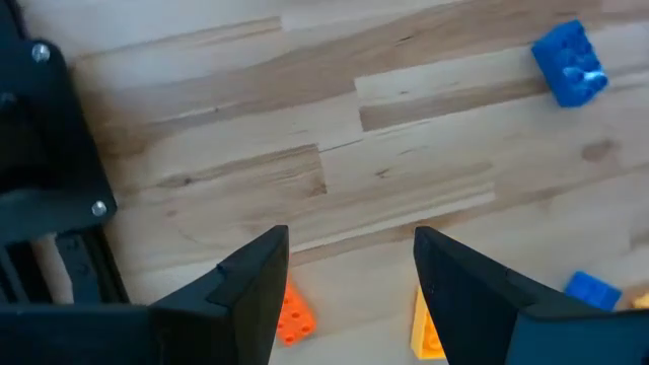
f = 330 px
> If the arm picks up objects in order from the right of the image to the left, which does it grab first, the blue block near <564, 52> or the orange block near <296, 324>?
The blue block.
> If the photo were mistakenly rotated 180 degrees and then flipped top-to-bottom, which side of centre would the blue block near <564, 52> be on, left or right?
Left.
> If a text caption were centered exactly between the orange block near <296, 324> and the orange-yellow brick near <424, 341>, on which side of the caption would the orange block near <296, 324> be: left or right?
Left.
